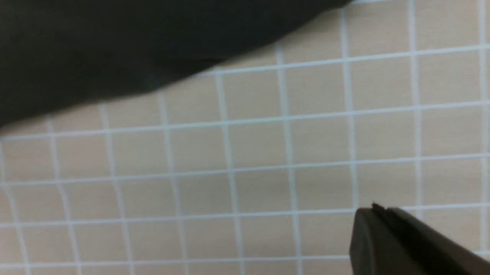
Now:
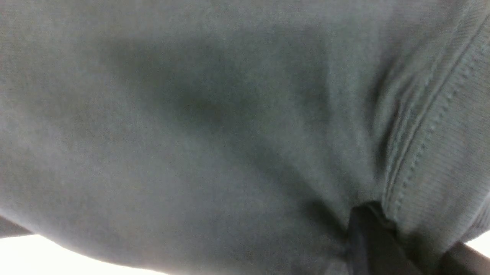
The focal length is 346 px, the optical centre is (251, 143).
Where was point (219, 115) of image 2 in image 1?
[245, 204]
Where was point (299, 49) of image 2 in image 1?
[282, 175]
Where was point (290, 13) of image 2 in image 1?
[277, 160]
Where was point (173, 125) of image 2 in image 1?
[224, 207]
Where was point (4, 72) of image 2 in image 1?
[153, 181]
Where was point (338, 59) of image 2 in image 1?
[300, 180]
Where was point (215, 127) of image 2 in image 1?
[243, 209]
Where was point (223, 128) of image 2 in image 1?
[247, 210]
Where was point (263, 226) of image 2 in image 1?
[266, 263]
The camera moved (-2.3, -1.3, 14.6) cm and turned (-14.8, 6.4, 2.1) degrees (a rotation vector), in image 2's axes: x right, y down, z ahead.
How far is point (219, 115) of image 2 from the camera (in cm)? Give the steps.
Match in image 1: (245, 204)
Lens distortion: small
Without the rotation = (245, 204) rotated by (14.8, -6.4, -2.1) degrees = (207, 115)
Shift in x = 207 - 219 = -12 px
Pixels from centre = 207 - 251 = -44 px
Depth = (focal length * move right - pixels from centre * move ahead) / shift = (346 * (-2.3) - (-44) * 14.6) / (-12) = (-795.8 - (-642.4)) / (-12) = -153.4 / (-12) = 12.8 cm
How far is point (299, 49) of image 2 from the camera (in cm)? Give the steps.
Match in image 1: (282, 175)
Lens distortion: small
Without the rotation = (282, 175) rotated by (14.8, -6.4, -2.1) degrees = (243, 85)
Shift in x = 243 - 299 = -56 px
Pixels from centre = 243 - 251 = -8 px
Depth = (focal length * move right - pixels from centre * move ahead) / shift = (346 * (-2.3) - (-8) * 14.6) / (-56) = (-795.8 - (-116.8)) / (-56) = -679 / (-56) = 12.1 cm
